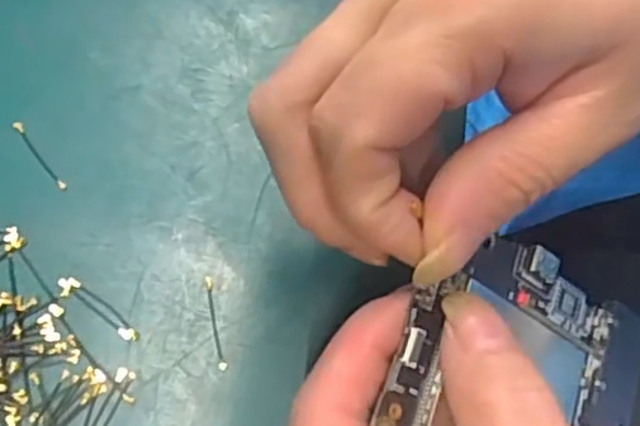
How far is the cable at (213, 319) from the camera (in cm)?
22.5
